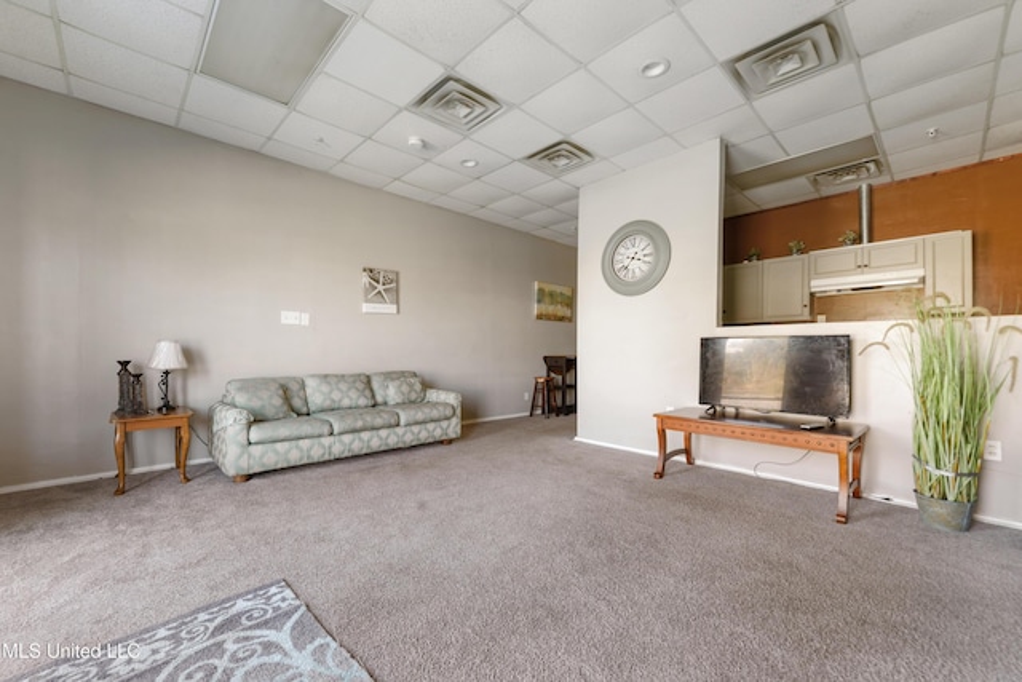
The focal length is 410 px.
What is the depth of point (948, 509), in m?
2.41
